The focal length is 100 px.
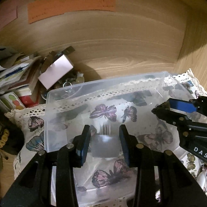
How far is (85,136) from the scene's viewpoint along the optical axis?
0.09m

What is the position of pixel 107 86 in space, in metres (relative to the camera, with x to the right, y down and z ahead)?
(0.007, -0.032, 0.190)

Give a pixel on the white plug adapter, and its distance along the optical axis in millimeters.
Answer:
(105, 147), 156 millimeters

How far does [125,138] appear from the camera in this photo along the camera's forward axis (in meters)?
0.09

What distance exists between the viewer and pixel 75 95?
179 mm

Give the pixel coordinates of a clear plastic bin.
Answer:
(60,94)

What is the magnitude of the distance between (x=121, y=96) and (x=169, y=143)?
153 millimetres

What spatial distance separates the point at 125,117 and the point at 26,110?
8.19 inches

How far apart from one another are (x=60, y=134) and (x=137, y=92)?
20.9 cm

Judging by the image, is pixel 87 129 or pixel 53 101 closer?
pixel 87 129

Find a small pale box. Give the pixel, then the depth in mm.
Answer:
[56, 71], 166 mm

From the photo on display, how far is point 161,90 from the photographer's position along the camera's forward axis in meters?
0.26

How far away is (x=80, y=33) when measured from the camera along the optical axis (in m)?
0.18

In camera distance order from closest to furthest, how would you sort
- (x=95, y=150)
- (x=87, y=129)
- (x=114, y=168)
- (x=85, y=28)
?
(x=87, y=129)
(x=114, y=168)
(x=95, y=150)
(x=85, y=28)

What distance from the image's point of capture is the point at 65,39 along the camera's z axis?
0.602ft

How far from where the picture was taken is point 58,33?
16.5 cm

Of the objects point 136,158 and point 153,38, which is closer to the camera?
point 136,158

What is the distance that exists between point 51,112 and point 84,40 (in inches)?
7.27

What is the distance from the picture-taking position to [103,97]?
0.23 m

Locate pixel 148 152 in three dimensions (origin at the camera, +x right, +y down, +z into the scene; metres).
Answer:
(0.035, 0.038, 0.063)
